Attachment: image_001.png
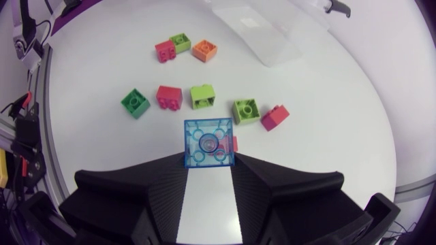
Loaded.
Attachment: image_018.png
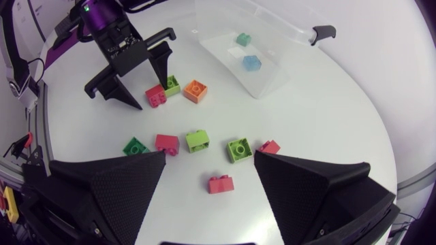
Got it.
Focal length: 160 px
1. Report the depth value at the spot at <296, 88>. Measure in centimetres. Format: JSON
{"estimate_cm": 33.2}
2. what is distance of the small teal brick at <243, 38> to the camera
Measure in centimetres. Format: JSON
{"estimate_cm": 22.0}
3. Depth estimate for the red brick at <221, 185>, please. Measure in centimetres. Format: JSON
{"estimate_cm": 19.2}
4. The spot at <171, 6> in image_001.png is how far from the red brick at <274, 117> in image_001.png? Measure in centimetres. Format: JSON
{"estimate_cm": 38.8}
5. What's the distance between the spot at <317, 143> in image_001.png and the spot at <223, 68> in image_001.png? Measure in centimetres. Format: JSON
{"estimate_cm": 21.6}
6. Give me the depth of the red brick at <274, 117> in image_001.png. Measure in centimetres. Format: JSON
{"estimate_cm": 20.2}
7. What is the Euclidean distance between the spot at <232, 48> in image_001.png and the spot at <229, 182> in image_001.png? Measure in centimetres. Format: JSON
{"estimate_cm": 24.5}
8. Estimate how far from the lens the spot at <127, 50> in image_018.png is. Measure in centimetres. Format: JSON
{"estimate_cm": 16.8}
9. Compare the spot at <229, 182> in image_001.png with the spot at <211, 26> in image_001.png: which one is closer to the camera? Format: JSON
{"estimate": "spot at <229, 182> in image_001.png"}
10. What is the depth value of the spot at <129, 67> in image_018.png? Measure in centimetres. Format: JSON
{"estimate_cm": 18.6}
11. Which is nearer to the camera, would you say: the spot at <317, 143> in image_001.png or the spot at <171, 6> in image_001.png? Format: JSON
{"estimate": "spot at <317, 143> in image_001.png"}
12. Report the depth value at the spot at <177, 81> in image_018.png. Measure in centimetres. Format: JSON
{"estimate_cm": 31.3}
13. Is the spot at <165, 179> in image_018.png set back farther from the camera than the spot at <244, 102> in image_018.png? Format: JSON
{"estimate": false}
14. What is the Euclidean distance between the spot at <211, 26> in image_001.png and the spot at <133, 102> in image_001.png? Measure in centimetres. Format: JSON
{"estimate_cm": 24.1}
